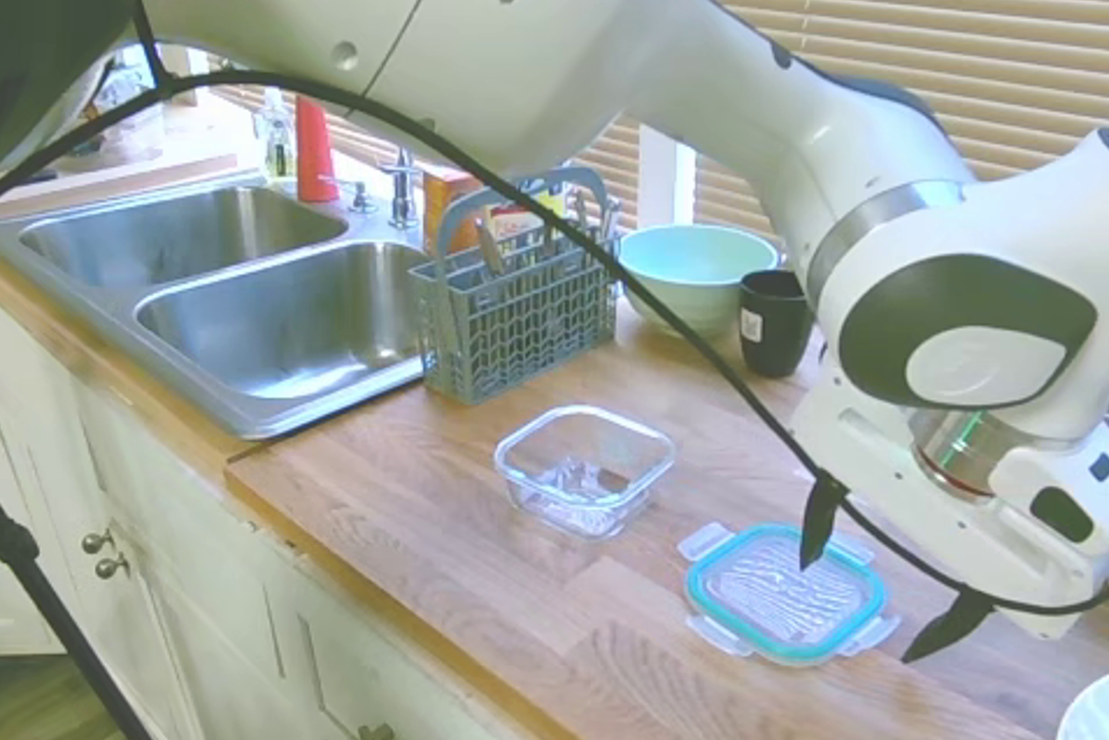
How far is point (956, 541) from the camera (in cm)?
51.7
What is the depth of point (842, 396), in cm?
53.8
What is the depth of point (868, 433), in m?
0.538
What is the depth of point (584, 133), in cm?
29.8
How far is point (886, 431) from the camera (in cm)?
52.8
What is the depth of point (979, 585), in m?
0.517
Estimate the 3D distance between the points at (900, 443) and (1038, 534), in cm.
8.9
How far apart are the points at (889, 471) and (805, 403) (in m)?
0.065
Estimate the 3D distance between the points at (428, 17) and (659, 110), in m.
0.177
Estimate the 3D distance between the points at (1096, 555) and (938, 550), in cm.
9.8
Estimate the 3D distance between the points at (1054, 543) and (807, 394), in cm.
16.1
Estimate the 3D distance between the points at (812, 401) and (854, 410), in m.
0.028
